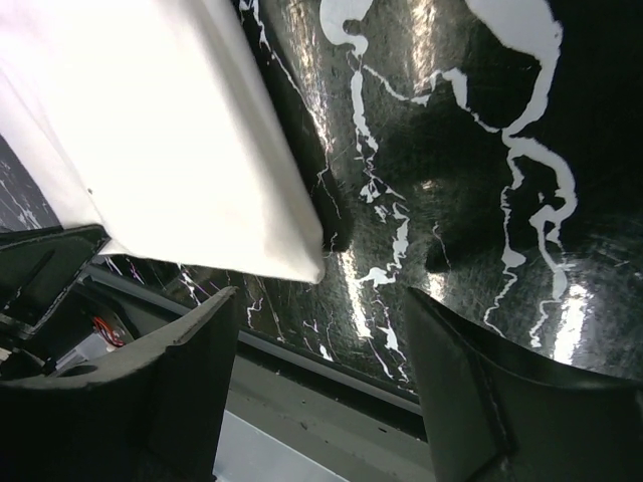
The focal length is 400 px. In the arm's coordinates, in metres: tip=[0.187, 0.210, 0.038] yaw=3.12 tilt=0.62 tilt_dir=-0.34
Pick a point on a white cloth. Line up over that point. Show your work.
White cloth: at (139, 119)
Where the gripper would land: (358, 255)
Error right in the picture ≈ -0.095 m
Error up in the picture ≈ 0.047 m
Picture right, in the arm's axes = (cos(yaw), sin(yaw)) = (cos(3.12), sin(3.12)) = (-1.000, 0.022)
Picture up, in the arm's axes = (-sin(yaw), cos(yaw)) = (-0.022, -1.000)
Move = error right × picture right + error up × picture up = -0.095 × (-1.000, 0.022) + 0.047 × (-0.022, -1.000) = (0.094, -0.049) m
Goal = tip + move = (0.187, 0.210) + (0.094, -0.049) = (0.281, 0.161) m
Length of the move = √(0.094² + (-0.049)²) = 0.106 m
Already lined up (within 0.02 m)? 0.106 ≥ 0.02, so no
